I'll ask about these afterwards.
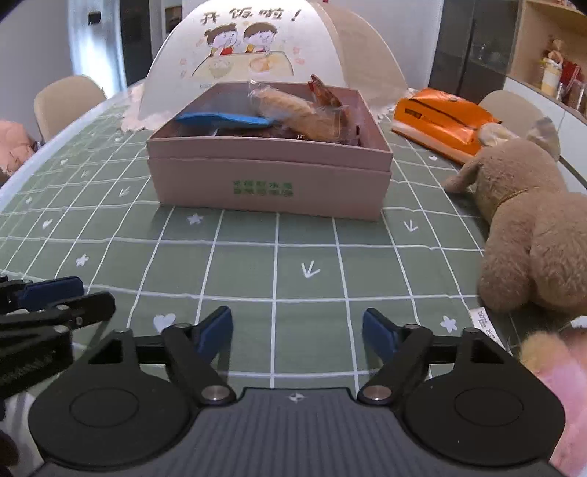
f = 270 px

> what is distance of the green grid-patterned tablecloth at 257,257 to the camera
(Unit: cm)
20.1
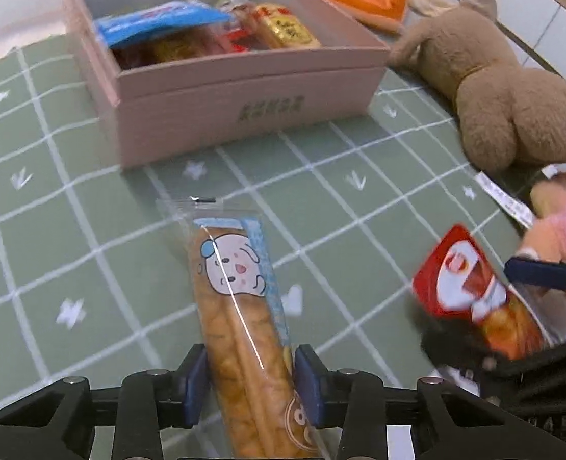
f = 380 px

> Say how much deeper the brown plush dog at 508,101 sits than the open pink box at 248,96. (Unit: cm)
6.2
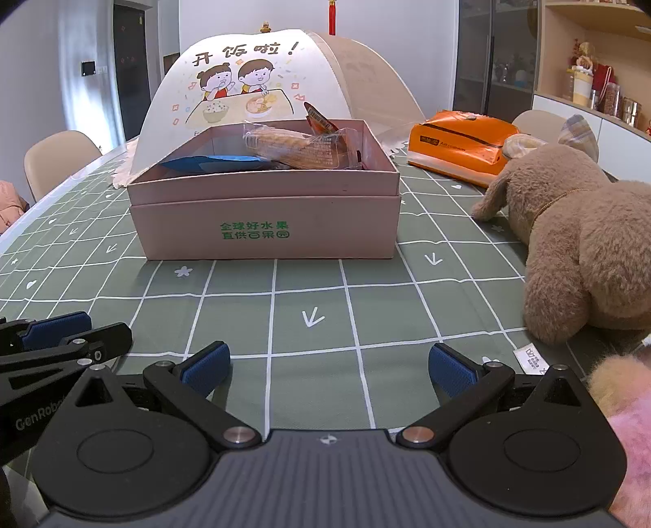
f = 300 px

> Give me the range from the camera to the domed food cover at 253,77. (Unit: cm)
38.8
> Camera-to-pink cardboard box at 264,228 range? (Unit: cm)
20.7
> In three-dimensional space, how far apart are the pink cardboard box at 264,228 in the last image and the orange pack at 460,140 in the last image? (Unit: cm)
29.7
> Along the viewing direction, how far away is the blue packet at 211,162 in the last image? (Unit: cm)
23.8
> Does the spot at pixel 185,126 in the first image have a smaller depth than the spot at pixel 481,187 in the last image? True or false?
True
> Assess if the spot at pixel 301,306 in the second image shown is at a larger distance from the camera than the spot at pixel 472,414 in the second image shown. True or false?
True
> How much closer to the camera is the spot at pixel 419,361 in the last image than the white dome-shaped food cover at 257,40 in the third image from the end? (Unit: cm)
20.4
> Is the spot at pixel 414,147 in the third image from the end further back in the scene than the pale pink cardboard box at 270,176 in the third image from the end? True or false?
True
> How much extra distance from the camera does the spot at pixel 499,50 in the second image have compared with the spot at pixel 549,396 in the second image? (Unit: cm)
18.1
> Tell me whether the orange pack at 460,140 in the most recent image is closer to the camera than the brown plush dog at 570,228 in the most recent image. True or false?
False
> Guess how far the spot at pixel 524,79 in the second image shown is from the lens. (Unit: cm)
27.0
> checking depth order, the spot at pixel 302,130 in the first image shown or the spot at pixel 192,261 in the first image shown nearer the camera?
spot at pixel 192,261 in the first image shown
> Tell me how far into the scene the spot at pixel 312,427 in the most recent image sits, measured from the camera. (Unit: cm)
12.6
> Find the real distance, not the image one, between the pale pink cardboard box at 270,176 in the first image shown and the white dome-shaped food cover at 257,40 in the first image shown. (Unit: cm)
32.9
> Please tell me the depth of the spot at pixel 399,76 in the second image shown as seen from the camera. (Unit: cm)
38.2
